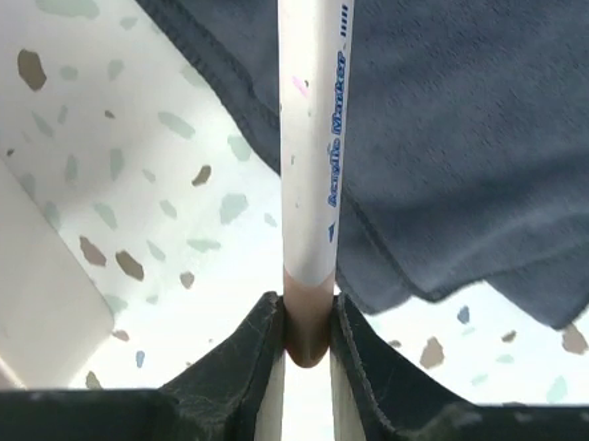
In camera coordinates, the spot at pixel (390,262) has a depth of 239 millimetres.
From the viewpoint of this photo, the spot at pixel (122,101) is 258 millimetres away.
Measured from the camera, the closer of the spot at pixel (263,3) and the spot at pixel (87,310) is the spot at pixel (263,3).
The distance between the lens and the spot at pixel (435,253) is 230 millimetres.
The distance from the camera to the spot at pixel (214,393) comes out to 79 millimetres.
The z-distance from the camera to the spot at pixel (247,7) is 208 millimetres.
